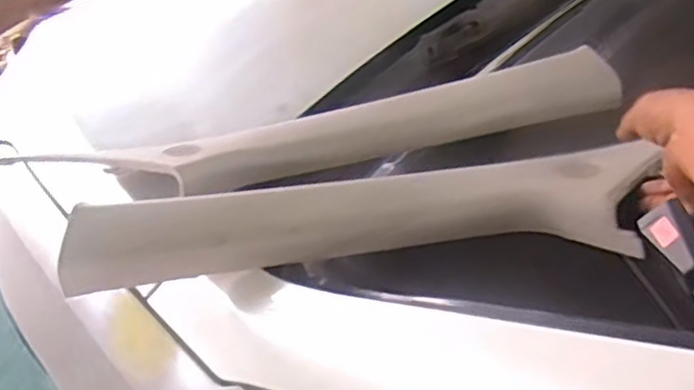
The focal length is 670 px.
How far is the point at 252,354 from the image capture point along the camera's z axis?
592mm

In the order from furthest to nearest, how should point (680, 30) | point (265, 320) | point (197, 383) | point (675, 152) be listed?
1. point (680, 30)
2. point (197, 383)
3. point (265, 320)
4. point (675, 152)

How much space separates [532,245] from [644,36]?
0.581 m

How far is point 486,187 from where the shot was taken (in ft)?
2.125

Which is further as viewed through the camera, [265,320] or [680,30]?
[680,30]

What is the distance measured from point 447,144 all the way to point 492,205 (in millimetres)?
165

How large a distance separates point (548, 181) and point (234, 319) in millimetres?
323

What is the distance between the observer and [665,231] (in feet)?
1.320

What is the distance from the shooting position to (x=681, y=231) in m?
0.395

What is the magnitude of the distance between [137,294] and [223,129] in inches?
20.00

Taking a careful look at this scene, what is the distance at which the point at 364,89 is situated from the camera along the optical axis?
1.055m

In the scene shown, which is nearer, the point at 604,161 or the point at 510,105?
the point at 604,161

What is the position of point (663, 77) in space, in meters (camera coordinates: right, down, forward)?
(0.490, -0.183, 1.044)

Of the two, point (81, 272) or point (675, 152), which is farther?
point (81, 272)

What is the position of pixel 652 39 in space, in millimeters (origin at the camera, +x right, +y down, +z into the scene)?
(468, -239, 1034)

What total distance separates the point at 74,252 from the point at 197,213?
111mm

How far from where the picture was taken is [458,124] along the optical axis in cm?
77.6

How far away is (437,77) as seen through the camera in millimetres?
1036

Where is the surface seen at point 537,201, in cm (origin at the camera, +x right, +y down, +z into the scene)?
(17.7, 0.6, 62.5)

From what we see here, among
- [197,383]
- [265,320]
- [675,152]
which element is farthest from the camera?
[197,383]

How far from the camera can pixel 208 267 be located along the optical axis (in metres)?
0.621

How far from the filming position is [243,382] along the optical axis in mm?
610

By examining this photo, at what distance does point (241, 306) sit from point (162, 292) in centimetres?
12.5
